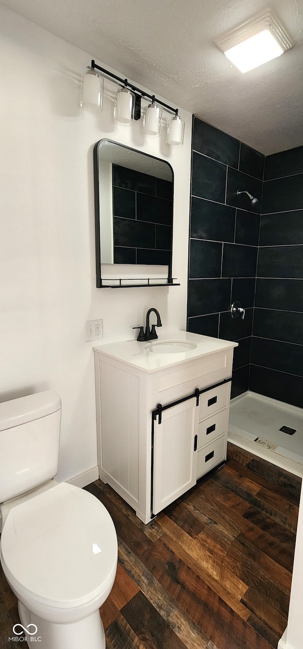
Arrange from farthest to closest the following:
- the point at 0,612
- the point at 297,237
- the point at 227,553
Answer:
the point at 297,237 > the point at 227,553 > the point at 0,612

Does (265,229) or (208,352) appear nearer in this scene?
(208,352)

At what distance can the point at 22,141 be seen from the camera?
134 cm

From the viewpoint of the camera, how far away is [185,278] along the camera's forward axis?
2.21 meters

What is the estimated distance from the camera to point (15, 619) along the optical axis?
45.2 inches

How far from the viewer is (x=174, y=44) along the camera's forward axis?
4.62 feet

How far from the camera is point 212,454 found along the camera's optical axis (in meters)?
1.93

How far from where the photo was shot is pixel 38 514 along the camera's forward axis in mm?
1112

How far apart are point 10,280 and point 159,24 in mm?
1305

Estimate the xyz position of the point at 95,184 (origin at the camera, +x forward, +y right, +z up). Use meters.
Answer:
(1.59, -0.30, 0.74)

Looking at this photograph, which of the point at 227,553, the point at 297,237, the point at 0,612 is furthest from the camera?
the point at 297,237

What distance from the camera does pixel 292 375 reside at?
109 inches

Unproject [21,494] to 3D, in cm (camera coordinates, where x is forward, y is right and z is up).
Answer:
(127, -55, -72)

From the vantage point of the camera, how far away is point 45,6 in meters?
1.22

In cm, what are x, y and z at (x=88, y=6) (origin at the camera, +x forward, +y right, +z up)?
(122, -26, 129)

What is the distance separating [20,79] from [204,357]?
5.18 ft

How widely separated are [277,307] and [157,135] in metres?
1.86

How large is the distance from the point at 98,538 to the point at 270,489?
1256mm

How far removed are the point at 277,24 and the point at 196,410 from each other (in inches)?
73.2

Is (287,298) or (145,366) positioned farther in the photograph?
(287,298)

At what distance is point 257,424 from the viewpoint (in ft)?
8.58

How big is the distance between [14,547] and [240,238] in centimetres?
256

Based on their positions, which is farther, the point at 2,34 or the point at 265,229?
the point at 265,229
